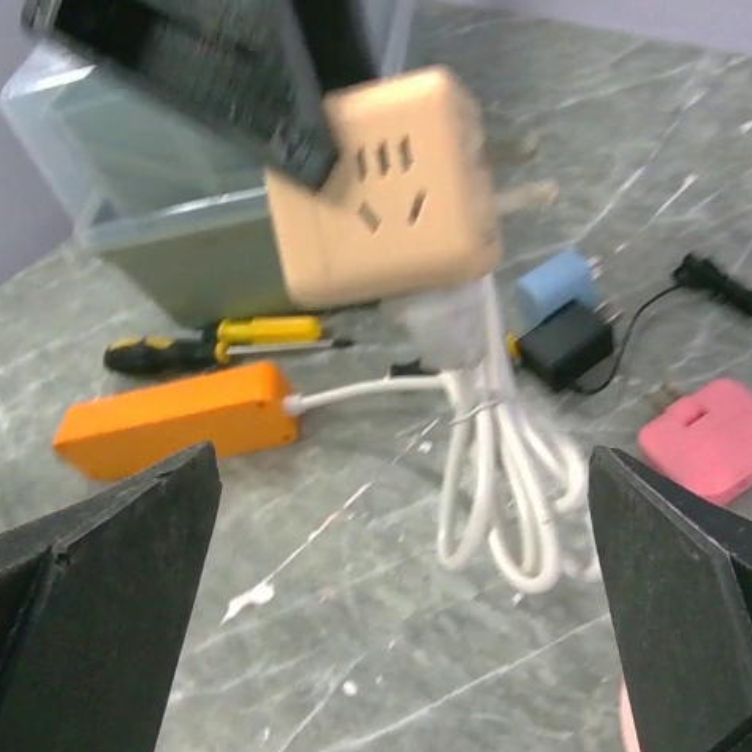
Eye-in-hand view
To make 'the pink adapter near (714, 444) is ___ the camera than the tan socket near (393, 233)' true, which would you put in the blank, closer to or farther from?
Farther from.
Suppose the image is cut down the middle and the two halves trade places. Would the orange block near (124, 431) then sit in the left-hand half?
No.
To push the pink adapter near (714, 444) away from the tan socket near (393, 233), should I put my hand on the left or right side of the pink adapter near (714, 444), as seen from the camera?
Left.
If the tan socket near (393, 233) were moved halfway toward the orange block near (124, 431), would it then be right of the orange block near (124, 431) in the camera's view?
Yes.
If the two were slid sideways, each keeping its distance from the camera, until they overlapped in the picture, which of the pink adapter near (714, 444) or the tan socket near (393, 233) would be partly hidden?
The pink adapter.
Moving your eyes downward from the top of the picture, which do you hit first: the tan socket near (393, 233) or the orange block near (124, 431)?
The tan socket.
